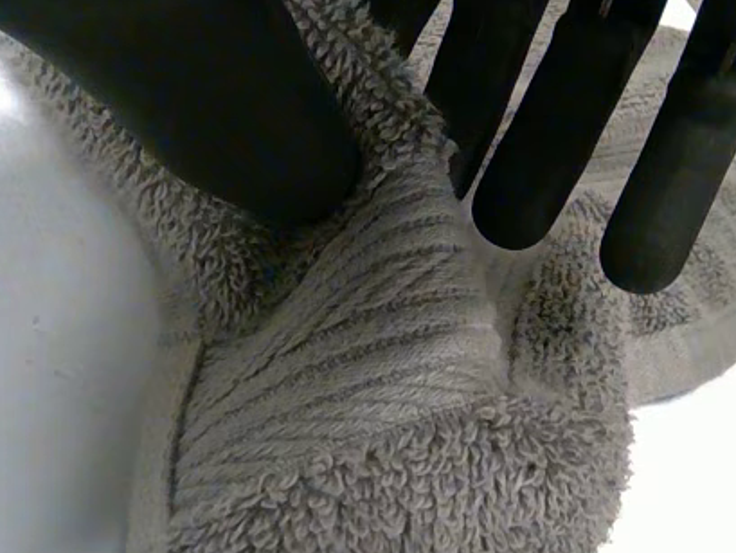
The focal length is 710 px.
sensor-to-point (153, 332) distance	117 mm
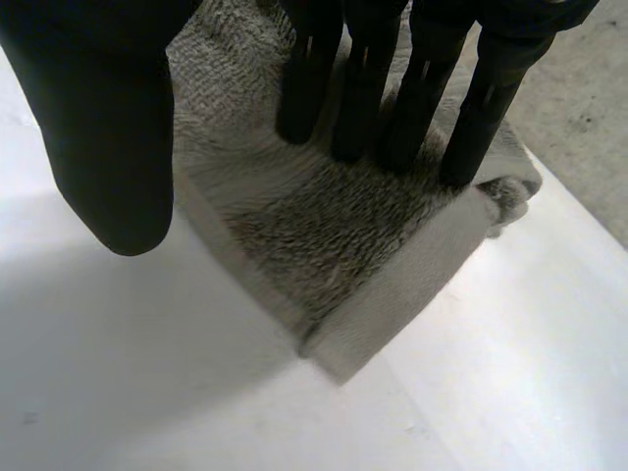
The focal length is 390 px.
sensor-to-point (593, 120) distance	523 mm
